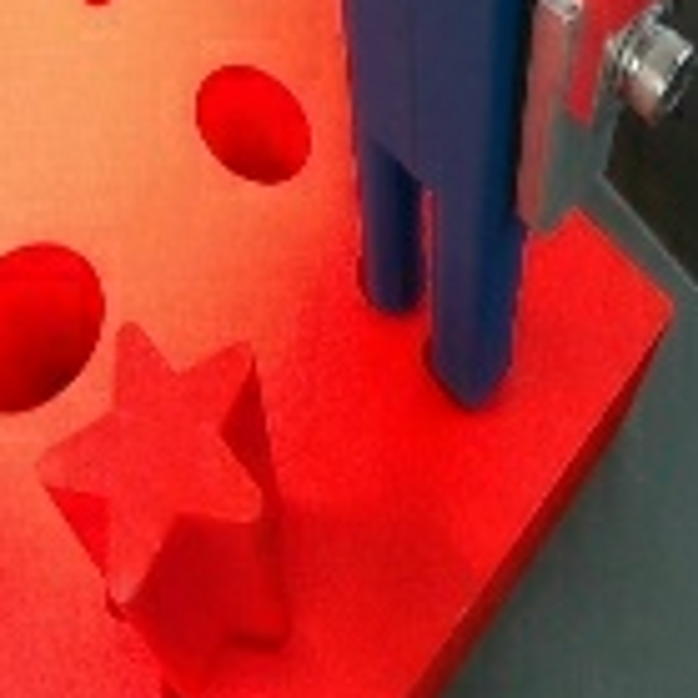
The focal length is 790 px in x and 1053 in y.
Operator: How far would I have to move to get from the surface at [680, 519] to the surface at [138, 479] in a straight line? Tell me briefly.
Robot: 163 millimetres or so.
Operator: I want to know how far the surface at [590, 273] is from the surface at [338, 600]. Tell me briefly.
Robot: Estimated: 87 millimetres.
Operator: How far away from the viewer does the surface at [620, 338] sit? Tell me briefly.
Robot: Estimated at 189 millimetres.
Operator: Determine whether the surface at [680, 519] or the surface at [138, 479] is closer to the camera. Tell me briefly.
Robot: Should be the surface at [138, 479].
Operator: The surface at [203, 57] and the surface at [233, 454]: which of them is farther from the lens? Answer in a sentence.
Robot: The farther one is the surface at [203, 57].
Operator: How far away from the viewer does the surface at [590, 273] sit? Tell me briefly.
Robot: Roughly 196 millimetres.
